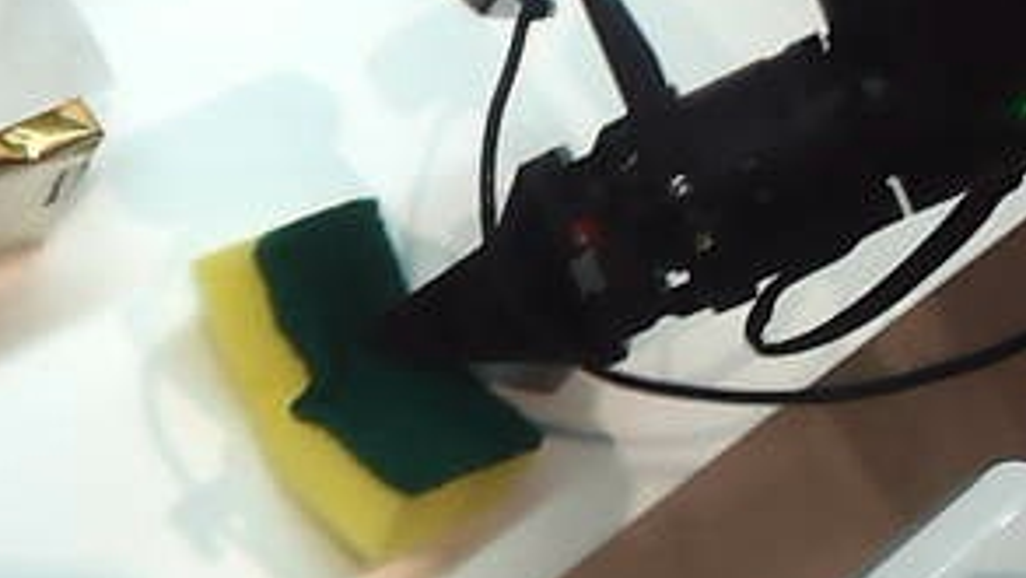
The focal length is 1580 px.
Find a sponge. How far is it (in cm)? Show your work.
Position in the image: (393, 446)
Edges: (255, 239), (456, 522)
Size in the image = sqrt((456 - 255)**2 + (522 - 239)**2) = 347 px
Physical size ~ 10.3 cm
Depth = focal length * physical size / size in the image = 1580 * 10.3 / 347 = 46.9 cm
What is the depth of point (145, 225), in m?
0.47
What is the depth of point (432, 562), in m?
0.47
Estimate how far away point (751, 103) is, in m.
0.43
